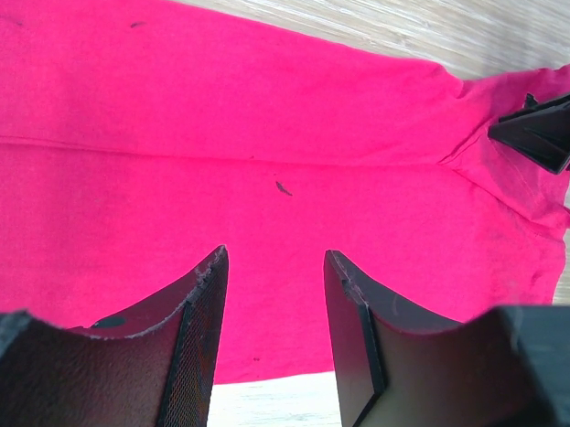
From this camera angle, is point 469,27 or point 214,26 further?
point 469,27

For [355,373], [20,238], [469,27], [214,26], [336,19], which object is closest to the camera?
[355,373]

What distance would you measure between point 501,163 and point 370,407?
15.72 inches

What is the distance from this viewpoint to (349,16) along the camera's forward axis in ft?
1.132

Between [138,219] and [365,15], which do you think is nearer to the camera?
[138,219]

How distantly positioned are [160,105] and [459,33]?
33.0cm

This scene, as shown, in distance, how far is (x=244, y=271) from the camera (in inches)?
12.35

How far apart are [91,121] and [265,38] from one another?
0.523 ft

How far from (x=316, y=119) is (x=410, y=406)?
29.1cm

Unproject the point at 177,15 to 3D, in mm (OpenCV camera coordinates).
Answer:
(-88, -161, 289)

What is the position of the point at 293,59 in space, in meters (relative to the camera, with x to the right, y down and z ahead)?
(0.007, -0.137, 0.320)

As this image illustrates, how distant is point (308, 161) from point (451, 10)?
0.243 meters

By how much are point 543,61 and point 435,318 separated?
0.502 m

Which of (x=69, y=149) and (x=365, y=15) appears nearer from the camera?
(x=69, y=149)

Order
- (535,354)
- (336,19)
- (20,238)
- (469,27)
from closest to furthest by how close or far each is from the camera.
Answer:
(535,354) < (20,238) < (336,19) < (469,27)

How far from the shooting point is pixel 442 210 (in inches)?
15.04

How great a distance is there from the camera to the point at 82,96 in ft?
0.879

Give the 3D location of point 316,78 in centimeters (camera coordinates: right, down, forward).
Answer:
(2.8, -12.4, 32.7)

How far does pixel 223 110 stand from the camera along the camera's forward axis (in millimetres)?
301

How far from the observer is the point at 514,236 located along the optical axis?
41.4cm

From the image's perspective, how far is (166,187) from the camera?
29.1cm

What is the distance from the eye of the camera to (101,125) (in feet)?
0.895

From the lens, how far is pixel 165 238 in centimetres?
29.2
